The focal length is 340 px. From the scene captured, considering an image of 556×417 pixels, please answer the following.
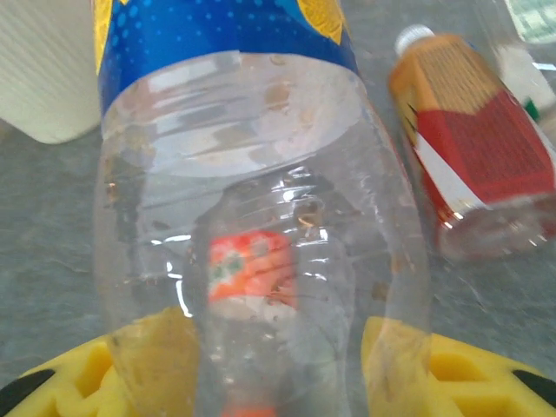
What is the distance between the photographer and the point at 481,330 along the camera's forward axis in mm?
187

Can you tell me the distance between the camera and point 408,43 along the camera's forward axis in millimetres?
260

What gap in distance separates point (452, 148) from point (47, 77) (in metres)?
0.432

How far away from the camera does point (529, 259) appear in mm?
197

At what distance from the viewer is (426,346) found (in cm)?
7.4

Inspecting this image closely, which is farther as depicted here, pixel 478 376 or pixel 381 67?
pixel 381 67

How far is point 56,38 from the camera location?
37.2cm

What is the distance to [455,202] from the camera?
16.6 centimetres

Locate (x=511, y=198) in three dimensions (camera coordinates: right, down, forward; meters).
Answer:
(0.106, -0.003, 0.155)

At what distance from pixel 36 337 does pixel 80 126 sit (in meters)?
0.273

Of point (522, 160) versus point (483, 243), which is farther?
point (483, 243)

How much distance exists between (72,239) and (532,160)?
0.392 m

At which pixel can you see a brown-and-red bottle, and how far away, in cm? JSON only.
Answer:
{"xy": [478, 148], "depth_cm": 17.3}

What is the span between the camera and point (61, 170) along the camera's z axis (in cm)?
43.1

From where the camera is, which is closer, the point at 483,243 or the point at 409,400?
the point at 409,400

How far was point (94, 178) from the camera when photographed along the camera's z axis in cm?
39.5

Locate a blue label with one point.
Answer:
(228, 30)

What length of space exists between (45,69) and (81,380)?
1.432ft

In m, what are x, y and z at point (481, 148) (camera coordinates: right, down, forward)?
(0.102, -0.029, 0.172)
